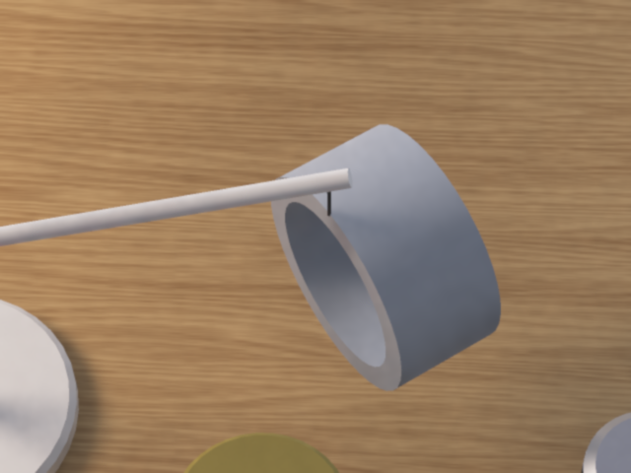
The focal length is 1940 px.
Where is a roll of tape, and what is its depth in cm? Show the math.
Pixel: (393, 256)
Endpoints: (331, 149), (443, 361)
Span in pixels = √((443 − 331)² + (361 − 149)²) = 240 px
True span ≈ 9.7 cm
Depth = focal length × true span ÷ span in pixels = 1940 × 9.7 ÷ 240 = 78.4 cm
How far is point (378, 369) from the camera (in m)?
0.793
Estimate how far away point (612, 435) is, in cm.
73.0
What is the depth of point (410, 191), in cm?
75.6
